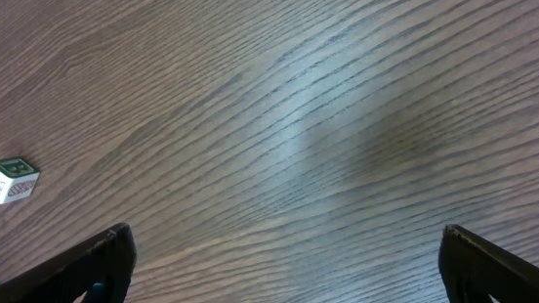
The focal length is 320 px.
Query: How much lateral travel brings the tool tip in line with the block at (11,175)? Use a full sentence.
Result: In the left-right direction, the block at (11,175) is displaced from the claw by 10.2 in to the left.
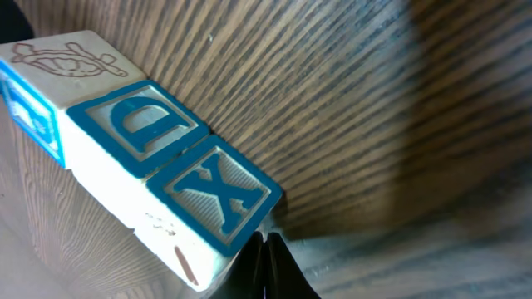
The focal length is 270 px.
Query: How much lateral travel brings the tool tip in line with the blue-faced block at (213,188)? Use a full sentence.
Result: In the left-right direction, the blue-faced block at (213,188) is displaced from the claw by 0.5 in to the left.
